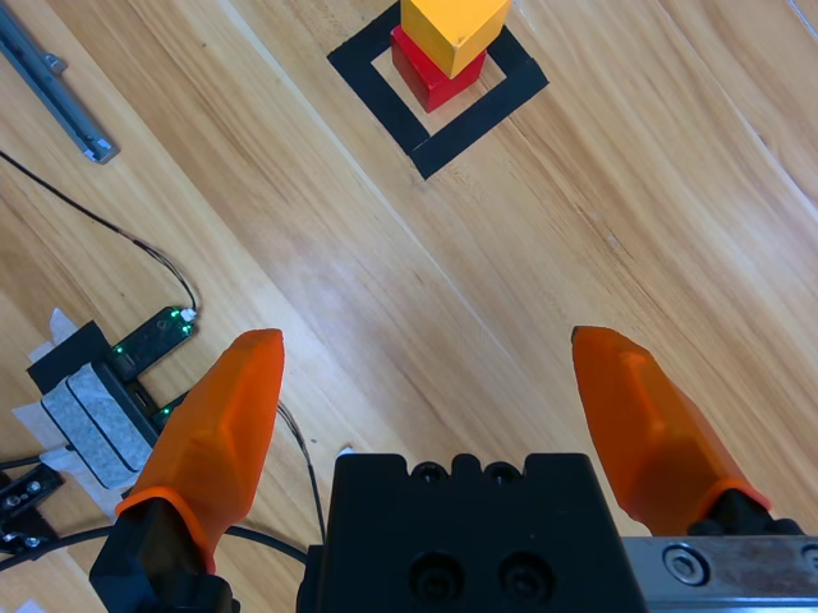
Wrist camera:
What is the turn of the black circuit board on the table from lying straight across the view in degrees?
36

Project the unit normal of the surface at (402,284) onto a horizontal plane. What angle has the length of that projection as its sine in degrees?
0

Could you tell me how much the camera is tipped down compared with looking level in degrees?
88

